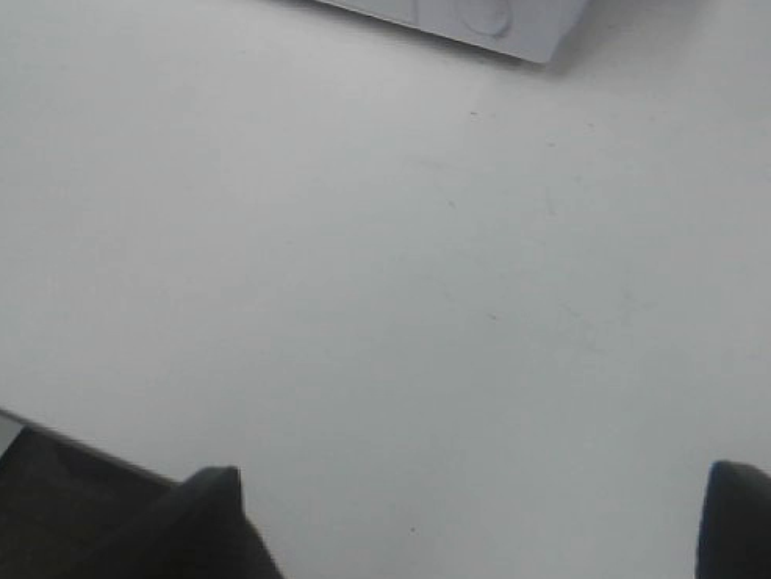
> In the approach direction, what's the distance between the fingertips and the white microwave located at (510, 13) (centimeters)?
Roughly 40.5 cm.
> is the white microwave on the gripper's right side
Yes.
